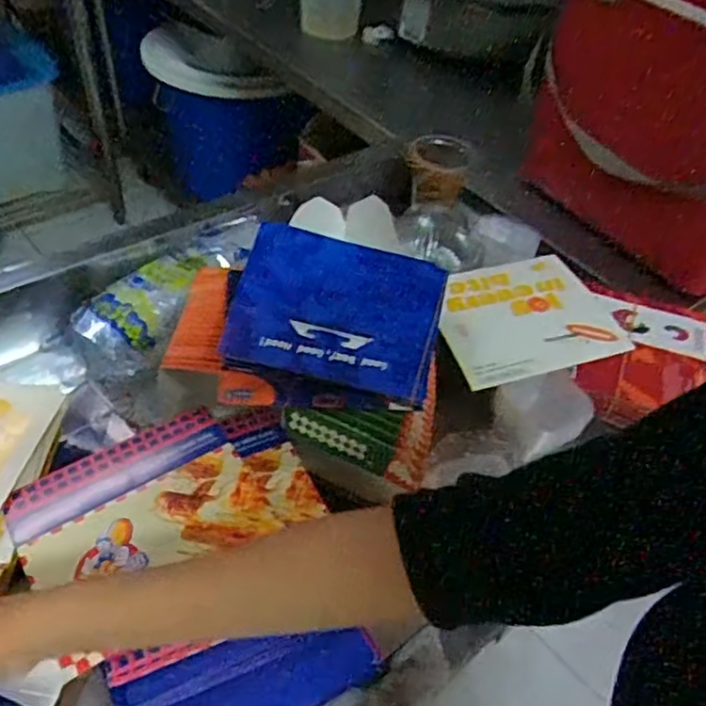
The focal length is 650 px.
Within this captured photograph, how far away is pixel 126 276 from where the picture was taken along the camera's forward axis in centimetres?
68.7

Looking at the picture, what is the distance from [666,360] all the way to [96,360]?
60.0 centimetres

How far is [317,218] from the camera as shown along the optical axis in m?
0.757

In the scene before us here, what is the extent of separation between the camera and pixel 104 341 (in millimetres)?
628

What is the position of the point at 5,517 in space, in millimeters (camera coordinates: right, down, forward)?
(-265, 125, 496)

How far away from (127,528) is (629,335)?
22.13 inches

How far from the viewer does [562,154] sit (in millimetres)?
937

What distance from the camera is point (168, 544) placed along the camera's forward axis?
0.486 meters

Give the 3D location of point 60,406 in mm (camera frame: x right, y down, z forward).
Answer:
(-257, 47, 572)

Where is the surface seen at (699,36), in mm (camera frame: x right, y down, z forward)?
(410, -374, 767)

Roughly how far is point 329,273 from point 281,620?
328 mm

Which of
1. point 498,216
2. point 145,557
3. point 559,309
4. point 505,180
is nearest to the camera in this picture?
point 145,557

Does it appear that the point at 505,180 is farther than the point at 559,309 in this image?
Yes

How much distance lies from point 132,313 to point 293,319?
0.185 metres

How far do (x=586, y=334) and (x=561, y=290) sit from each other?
0.079 m

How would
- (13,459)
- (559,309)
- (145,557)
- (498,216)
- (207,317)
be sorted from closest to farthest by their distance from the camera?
1. (145,557)
2. (13,459)
3. (207,317)
4. (559,309)
5. (498,216)

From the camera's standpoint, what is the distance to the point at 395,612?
1.207ft

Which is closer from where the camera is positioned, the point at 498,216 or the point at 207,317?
the point at 207,317

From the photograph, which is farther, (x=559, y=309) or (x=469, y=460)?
(x=559, y=309)

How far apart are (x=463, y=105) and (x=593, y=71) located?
16.4 centimetres

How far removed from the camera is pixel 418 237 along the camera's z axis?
0.814 meters

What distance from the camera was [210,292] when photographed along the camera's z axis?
2.032ft

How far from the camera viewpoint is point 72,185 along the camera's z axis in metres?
2.128
